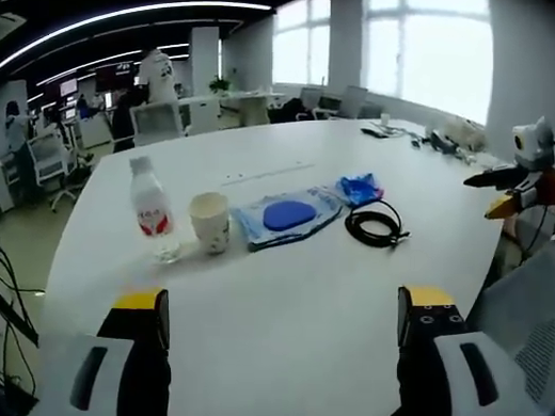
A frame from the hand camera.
Input: If the robot picked up the paper cup, would it need to carry it left or right to reach the small blue packet?
A) left
B) right
Output: B
Input: Is the small blue packet supposed to come closer to the camera or go farther from the camera to get to the paper cup?
A) closer
B) farther
Output: A
